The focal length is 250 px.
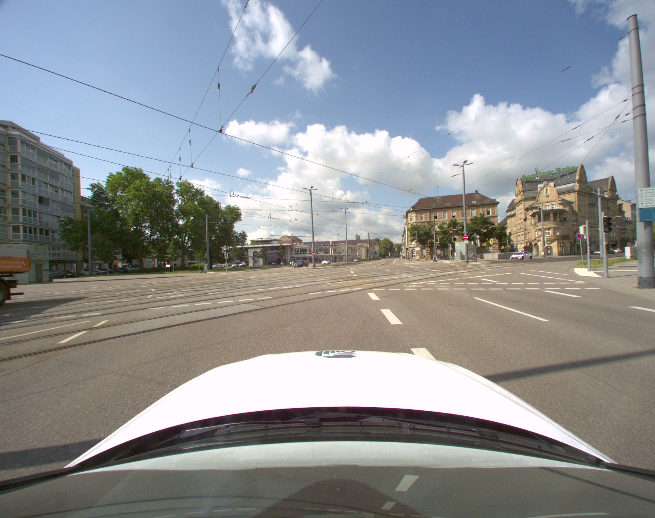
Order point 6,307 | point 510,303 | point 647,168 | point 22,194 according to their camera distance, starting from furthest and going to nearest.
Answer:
point 22,194, point 6,307, point 647,168, point 510,303

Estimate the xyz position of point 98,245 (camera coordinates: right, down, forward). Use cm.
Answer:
(-3869, -192, 4055)

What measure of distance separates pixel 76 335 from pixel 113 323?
1069 mm

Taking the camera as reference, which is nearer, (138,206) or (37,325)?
(37,325)

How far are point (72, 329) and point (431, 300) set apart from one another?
9.60 m

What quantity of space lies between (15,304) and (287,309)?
44.5ft

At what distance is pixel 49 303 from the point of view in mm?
10800

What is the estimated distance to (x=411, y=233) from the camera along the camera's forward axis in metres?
67.0

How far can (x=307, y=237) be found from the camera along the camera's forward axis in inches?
1692

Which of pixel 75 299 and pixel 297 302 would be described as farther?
pixel 75 299

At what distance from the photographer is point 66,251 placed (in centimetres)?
4712

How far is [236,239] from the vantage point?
64421mm

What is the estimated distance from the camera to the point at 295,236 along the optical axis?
143 feet

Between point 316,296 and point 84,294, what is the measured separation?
47.0 feet

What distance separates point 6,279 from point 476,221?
74086mm

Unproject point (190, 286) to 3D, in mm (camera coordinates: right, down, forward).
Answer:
(-9074, 1861, 15694)

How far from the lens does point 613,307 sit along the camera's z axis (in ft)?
21.8

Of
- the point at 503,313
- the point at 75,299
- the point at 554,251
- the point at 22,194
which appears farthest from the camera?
the point at 554,251

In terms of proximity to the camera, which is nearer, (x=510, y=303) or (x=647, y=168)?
(x=510, y=303)

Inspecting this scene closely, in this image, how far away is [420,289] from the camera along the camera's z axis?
10363mm

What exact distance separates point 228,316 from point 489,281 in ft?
42.1

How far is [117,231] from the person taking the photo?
50.8m

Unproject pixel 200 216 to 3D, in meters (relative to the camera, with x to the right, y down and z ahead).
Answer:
(-27.90, -8.69, 52.07)
